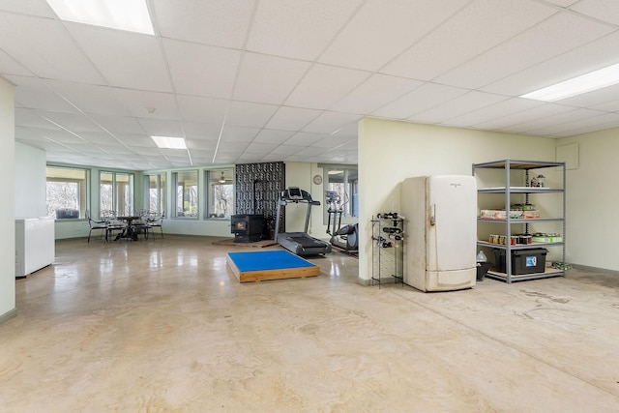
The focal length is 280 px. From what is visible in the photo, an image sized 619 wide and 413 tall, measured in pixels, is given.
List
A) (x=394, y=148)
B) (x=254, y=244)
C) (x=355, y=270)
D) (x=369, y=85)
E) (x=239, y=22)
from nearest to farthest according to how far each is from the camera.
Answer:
1. (x=239, y=22)
2. (x=369, y=85)
3. (x=394, y=148)
4. (x=355, y=270)
5. (x=254, y=244)

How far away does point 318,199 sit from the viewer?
9.48 m

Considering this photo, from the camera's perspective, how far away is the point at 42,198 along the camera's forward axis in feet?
22.5

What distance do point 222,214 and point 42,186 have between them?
16.0 ft

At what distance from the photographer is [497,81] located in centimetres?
308

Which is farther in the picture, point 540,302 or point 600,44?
point 540,302

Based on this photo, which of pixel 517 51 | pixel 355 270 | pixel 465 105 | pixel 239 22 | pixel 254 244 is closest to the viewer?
pixel 239 22

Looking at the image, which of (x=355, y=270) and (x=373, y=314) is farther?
(x=355, y=270)

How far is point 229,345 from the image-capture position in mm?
2523

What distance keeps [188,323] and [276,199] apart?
21.0 feet

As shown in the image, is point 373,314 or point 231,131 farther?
point 231,131

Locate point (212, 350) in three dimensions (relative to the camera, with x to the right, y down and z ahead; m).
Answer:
(-0.84, 1.24, 2.44)

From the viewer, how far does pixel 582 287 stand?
13.8 feet

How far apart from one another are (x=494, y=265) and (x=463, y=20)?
15.3 ft

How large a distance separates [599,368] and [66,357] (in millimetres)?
4191

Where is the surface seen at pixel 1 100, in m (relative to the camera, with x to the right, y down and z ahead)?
(-3.17, -1.10, 2.93)

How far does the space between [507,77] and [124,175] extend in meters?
12.1

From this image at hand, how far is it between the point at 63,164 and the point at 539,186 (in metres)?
12.5

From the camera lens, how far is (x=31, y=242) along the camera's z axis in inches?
194

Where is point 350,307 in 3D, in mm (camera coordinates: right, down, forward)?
(503, 1230, 3471)

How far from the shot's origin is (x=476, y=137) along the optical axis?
5059 millimetres

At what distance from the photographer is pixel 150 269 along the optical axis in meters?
5.45

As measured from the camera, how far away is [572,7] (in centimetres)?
192
